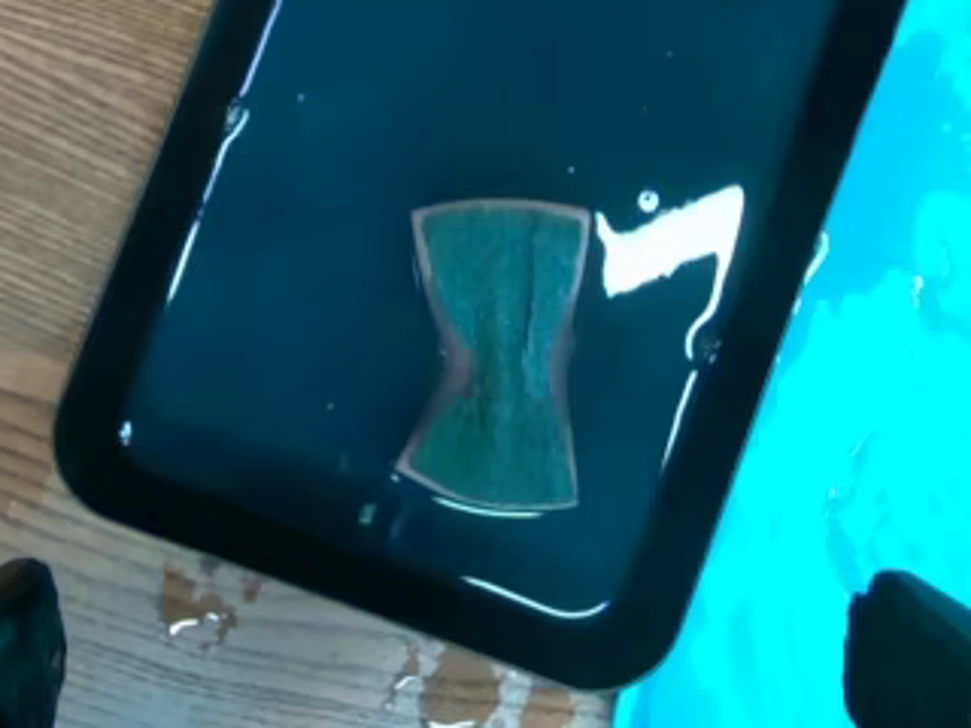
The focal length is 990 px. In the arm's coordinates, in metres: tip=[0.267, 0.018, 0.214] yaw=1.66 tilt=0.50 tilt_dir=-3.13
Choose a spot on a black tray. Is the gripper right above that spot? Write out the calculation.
Black tray: pixel (183, 295)
Where the gripper would land: (426, 402)
Gap right in the picture ~ -0.077 m
Gap up in the picture ~ 0.032 m
Picture right, in the arm's axes = (cos(yaw), sin(yaw)) = (cos(1.66), sin(1.66)) = (-0.089, 0.996)
Picture up, in the arm's axes = (-sin(yaw), cos(yaw)) = (-0.996, -0.089)
Move = gap right * picture right + gap up * picture up = -0.077 * (-0.089, 0.996) + 0.032 * (-0.996, -0.089) = (-0.025, -0.080) m
Goal = tip + move = (0.267, 0.018) + (-0.025, -0.080) = (0.242, -0.062) m
Distance to move = sqrt((-0.025)**2 + (-0.080)**2) = 0.084 m
Lined up (within 0.02 m)? 0.084 >= 0.02, so no
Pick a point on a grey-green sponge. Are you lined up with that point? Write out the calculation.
Grey-green sponge: pixel (502, 353)
Where the gripper would land: (426, 402)
Gap right in the picture ~ 0.021 m
Gap up in the picture ~ 0.015 m
Picture right, in the arm's axes = (cos(yaw), sin(yaw)) = (cos(1.66), sin(1.66)) = (-0.089, 0.996)
Picture up, in the arm's axes = (-sin(yaw), cos(yaw)) = (-0.996, -0.089)
Move = gap right * picture right + gap up * picture up = 0.021 * (-0.089, 0.996) + 0.015 * (-0.996, -0.089) = (-0.017, 0.020) m
Goal = tip + move = (0.267, 0.018) + (-0.017, 0.020) = (0.250, 0.038) m
Distance to move = sqrt((-0.017)**2 + 0.020**2) = 0.026 m
Lined up (within 0.02 m)? 0.026 >= 0.02, so no
